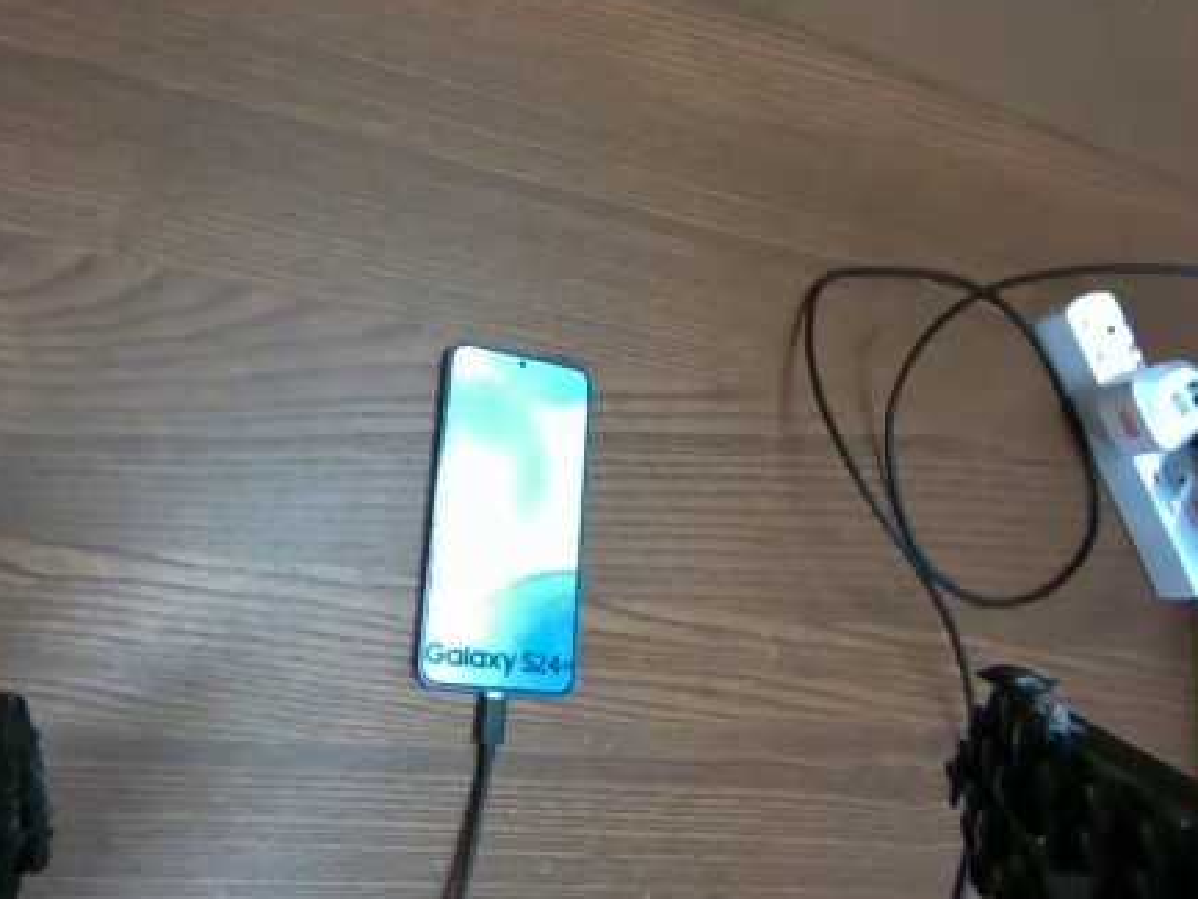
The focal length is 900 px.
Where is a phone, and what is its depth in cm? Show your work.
Pixel: (513, 435)
Edges: (494, 689), (518, 355)
Span in pixels = sqrt((518 - 494)^2 + (689 - 355)^2) = 335 px
Actual span ≈ 15.6 cm
Distance = focal length * actual span / span in pixels = 900 * 15.6 / 335 = 41.9 cm
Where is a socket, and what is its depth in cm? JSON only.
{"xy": [1157, 490], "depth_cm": 57.4}
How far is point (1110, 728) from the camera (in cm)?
54.8
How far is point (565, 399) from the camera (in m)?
0.444
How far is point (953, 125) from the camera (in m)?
0.622
